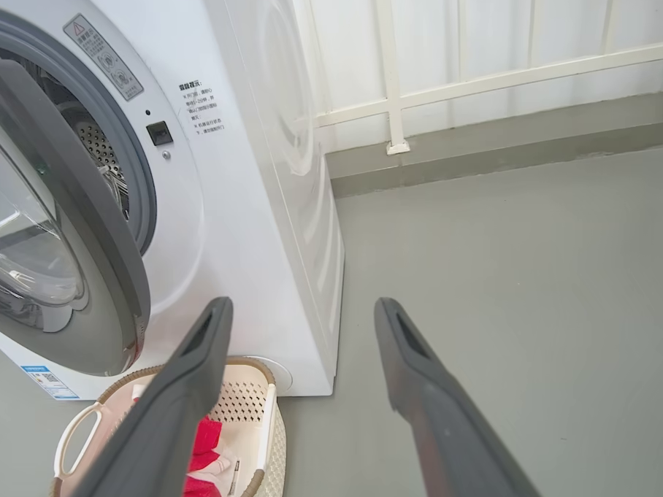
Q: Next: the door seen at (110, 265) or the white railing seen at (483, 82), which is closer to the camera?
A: The door is closest.
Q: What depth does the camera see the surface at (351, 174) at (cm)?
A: The camera is 111.2 centimetres from the surface at (351, 174).
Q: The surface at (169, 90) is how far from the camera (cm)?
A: The depth is 31.3 centimetres.
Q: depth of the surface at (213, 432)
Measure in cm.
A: Close to 48.5 centimetres.
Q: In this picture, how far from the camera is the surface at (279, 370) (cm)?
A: Looks like 53.4 centimetres.
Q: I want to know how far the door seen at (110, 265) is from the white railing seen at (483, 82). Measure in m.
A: I'd say 1.141 metres.
